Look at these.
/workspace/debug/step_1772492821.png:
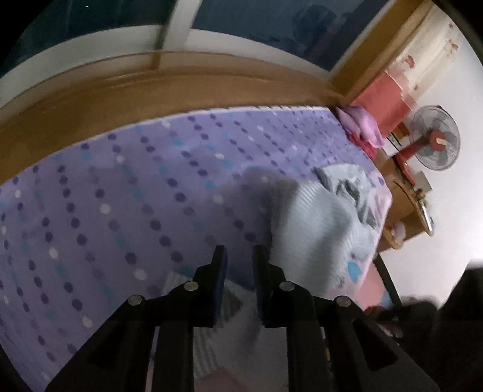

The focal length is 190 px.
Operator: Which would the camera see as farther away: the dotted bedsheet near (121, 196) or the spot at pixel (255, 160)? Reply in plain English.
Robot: Of the pair the dotted bedsheet near (121, 196) and the spot at pixel (255, 160), the one farther out is the spot at pixel (255, 160).
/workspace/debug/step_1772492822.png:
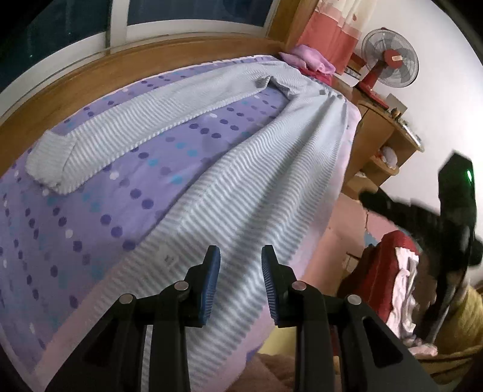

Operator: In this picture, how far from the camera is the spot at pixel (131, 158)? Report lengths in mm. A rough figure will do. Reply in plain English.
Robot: Relative to the camera, the spot at pixel (131, 158) sits at a depth of 180 mm.
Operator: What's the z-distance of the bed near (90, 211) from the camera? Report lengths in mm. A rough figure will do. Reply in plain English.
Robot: Measured from the camera, the bed near (90, 211) is 139 mm away.
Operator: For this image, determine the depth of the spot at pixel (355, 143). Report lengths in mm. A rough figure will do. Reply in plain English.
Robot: The camera depth at the spot at pixel (355, 143) is 970 mm.
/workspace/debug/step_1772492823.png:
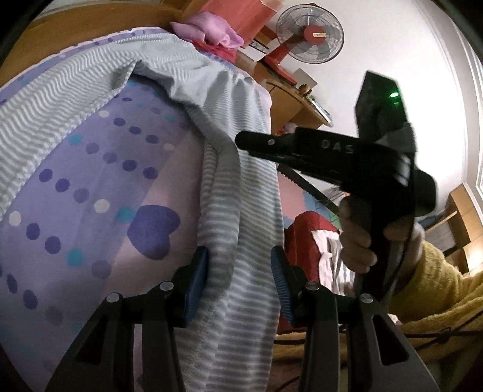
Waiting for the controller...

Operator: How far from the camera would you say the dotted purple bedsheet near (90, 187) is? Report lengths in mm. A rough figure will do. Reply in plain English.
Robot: The camera depth at the dotted purple bedsheet near (90, 187) is 98 mm.
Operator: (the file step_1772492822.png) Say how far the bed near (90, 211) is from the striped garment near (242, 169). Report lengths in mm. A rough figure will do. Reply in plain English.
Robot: The Euclidean distance from the bed near (90, 211) to the striped garment near (242, 169) measures 169 mm.
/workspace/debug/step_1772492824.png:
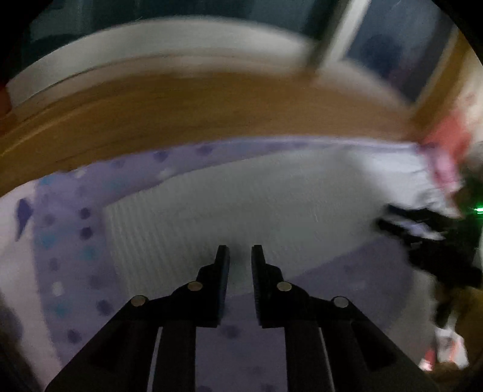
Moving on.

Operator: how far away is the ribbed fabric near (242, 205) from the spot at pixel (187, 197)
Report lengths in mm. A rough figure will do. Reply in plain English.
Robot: In the real scene, the spot at pixel (187, 197) and the ribbed fabric near (242, 205) are separated by 52 mm, point to point.
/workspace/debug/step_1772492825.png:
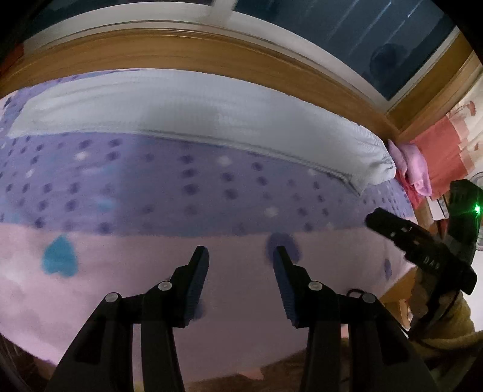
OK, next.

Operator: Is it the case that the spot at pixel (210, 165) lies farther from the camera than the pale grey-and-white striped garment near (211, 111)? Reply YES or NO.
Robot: NO
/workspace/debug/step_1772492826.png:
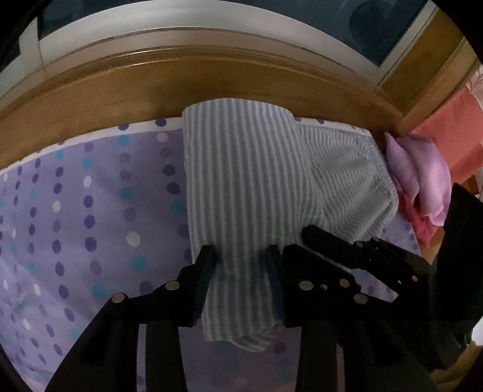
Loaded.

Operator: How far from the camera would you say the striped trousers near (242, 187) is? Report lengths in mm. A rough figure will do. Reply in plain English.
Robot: Measured from the camera, the striped trousers near (242, 187) are 133 mm away.
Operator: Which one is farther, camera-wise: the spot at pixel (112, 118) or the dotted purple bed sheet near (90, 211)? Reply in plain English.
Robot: Looking at the spot at pixel (112, 118) and the dotted purple bed sheet near (90, 211), the one further back is the spot at pixel (112, 118).
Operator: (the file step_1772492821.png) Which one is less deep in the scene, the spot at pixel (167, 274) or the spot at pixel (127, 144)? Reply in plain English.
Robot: Of the spot at pixel (127, 144) and the spot at pixel (167, 274), the one nearer the lens is the spot at pixel (167, 274).
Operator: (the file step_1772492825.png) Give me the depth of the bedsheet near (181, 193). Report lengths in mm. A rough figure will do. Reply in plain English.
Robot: The photo places the bedsheet near (181, 193) at a depth of 169 mm.
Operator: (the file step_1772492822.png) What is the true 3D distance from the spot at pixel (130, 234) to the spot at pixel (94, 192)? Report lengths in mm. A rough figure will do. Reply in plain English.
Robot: Taking depth into account, the spot at pixel (130, 234) and the spot at pixel (94, 192) are 68 mm apart.
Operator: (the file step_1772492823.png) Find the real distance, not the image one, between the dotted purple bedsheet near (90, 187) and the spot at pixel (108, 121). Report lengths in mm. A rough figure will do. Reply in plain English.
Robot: The Euclidean distance from the dotted purple bedsheet near (90, 187) to the spot at pixel (108, 121) measures 72 mm.
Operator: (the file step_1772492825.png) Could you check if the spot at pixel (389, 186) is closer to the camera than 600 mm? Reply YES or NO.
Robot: YES
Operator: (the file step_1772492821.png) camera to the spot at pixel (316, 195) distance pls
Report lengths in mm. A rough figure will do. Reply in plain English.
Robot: Seen from the camera, the spot at pixel (316, 195) lies at a depth of 196 mm.
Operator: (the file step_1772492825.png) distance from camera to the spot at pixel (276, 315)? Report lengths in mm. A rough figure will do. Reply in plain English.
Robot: The camera is separated from the spot at pixel (276, 315) by 146 mm.
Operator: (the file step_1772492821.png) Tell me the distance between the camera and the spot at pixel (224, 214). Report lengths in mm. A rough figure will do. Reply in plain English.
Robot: The distance between the lens and the spot at pixel (224, 214) is 214 mm.
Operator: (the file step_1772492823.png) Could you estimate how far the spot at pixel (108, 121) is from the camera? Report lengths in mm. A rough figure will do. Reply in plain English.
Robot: The distance between the lens and the spot at pixel (108, 121) is 125 mm.
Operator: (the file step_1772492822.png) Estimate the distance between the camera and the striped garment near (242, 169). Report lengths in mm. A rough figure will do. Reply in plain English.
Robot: The z-distance from the camera to the striped garment near (242, 169) is 203 mm.
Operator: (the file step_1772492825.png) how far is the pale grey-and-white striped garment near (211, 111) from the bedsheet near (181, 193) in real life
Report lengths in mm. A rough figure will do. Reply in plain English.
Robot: As the crow flies, the bedsheet near (181, 193) to the pale grey-and-white striped garment near (211, 111) is 126 mm.
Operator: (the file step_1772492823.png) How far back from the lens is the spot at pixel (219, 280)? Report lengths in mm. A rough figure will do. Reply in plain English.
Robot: The camera is separated from the spot at pixel (219, 280) by 108 mm.
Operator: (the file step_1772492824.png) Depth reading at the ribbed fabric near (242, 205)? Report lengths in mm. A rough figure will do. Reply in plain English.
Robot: From the lens, the ribbed fabric near (242, 205) is about 180 mm away.
